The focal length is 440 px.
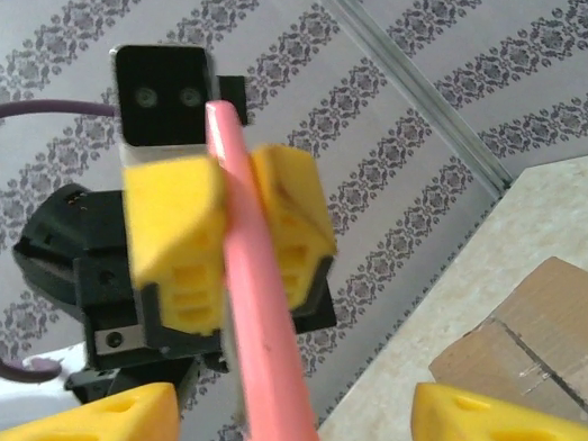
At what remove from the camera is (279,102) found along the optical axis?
2.700 ft

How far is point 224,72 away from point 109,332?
2.306 feet

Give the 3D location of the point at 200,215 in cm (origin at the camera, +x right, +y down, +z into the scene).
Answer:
(-2.2, -0.1, 10.5)

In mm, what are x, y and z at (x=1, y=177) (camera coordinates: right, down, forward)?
(-464, -68, 697)

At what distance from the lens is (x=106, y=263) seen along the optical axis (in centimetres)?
16.8

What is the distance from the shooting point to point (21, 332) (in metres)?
0.695

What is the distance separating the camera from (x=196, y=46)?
19.4 cm

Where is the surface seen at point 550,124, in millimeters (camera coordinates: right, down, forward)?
(425, -159, 734)

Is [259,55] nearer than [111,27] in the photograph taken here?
No

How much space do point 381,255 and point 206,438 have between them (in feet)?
1.522

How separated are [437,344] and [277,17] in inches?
25.00

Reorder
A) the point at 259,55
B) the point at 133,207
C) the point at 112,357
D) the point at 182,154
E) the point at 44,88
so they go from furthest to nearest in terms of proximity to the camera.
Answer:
the point at 259,55 → the point at 44,88 → the point at 182,154 → the point at 112,357 → the point at 133,207

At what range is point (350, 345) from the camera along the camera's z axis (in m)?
0.839

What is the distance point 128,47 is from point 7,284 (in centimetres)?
66.2

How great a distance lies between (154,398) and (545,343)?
289 mm

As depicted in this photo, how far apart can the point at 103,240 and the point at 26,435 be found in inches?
4.28

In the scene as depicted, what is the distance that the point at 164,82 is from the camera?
0.191m

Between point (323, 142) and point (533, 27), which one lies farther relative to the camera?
point (323, 142)

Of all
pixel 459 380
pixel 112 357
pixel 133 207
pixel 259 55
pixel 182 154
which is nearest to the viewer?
pixel 133 207

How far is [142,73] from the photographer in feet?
0.615

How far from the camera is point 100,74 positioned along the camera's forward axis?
741mm

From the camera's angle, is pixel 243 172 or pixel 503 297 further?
pixel 503 297

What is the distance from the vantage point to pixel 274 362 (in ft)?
0.289
